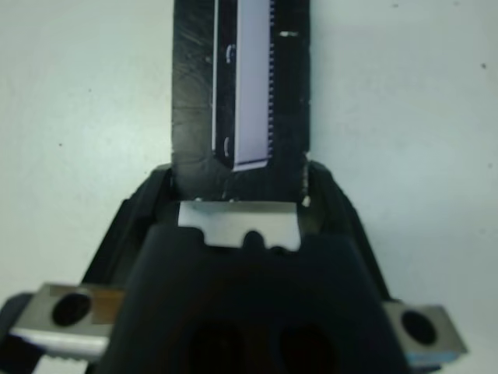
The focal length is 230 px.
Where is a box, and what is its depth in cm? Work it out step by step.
Location: (241, 100)
Edges: (172, 100), (309, 100)
Apparent size = 309 - 172 = 137 px
True size ~ 5.9 cm
Distance = focal length * true size / apparent size = 230 * 5.9 / 137 = 9.9 cm
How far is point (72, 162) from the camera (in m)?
0.126
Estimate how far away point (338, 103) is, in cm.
12.7
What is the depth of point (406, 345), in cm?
4.7
